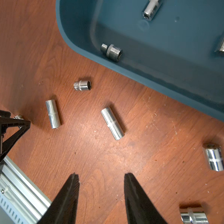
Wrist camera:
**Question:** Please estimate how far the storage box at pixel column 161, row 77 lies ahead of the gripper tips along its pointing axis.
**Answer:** ~0.102 meters

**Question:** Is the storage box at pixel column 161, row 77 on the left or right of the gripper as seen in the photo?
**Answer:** right

